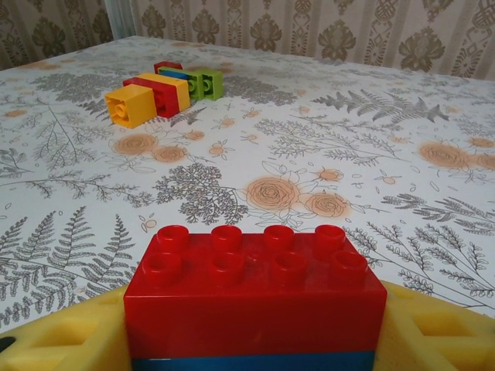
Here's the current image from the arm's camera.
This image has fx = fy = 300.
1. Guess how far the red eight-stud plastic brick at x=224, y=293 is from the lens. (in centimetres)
6.9 cm
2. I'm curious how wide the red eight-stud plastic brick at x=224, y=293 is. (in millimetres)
33 mm
